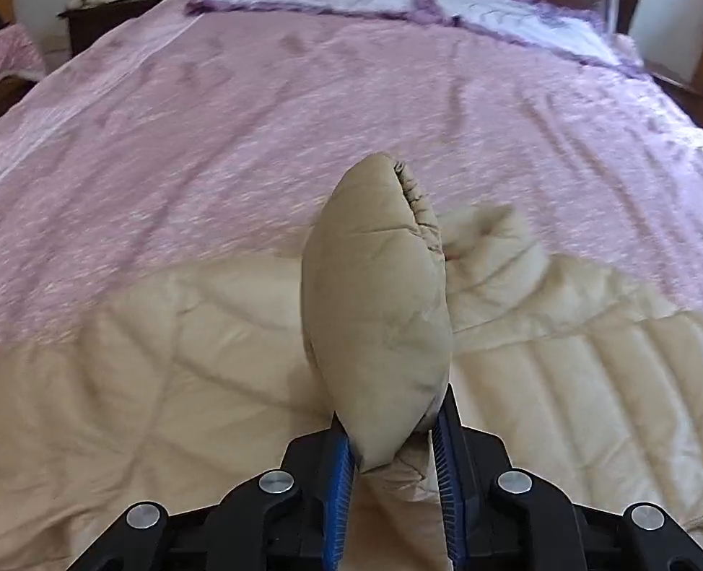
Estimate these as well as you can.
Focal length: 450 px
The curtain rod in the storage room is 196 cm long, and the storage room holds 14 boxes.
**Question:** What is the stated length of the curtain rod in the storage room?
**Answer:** 196 cm

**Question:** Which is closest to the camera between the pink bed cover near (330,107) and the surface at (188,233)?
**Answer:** surface at (188,233)

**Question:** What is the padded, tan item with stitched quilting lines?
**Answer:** A quilted jacket

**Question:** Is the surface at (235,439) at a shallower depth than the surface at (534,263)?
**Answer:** Yes.

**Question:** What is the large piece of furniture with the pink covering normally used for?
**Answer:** Sleeping or resting

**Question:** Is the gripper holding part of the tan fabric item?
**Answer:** Yes, the gripper is holding part of it.

